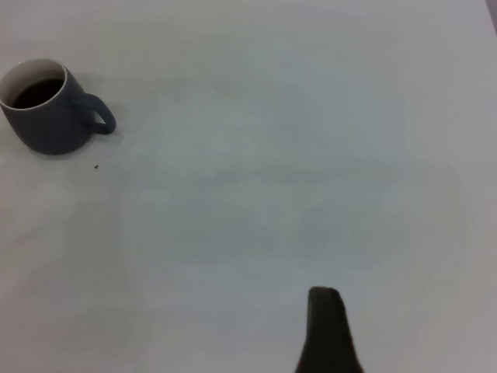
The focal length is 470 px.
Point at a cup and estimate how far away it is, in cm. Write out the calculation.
Pixel: (48, 116)
Endpoints: (17, 134), (81, 86)
Apparent size = √((81 − 17)² + (134 − 86)²) = 80 px
True size ≈ 9.3 cm
Distance from the camera = focal length × true size / apparent size = 470 × 9.3 / 80 = 54.6 cm
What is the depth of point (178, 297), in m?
0.496
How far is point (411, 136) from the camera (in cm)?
58.6
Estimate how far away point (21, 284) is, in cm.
51.1
